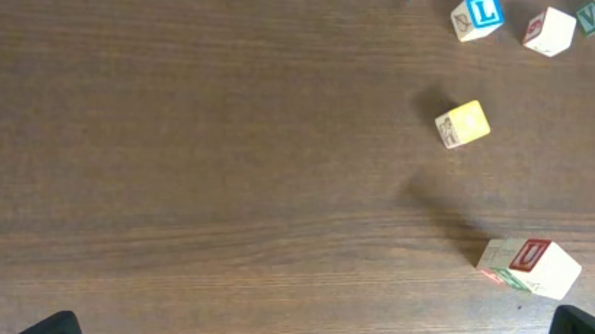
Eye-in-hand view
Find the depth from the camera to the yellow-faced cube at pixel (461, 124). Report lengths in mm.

The camera is 406 mm from the yellow-faced cube at pixel (461, 124).

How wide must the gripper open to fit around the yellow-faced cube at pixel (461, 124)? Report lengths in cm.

The yellow-faced cube at pixel (461, 124): about 4.1 cm.

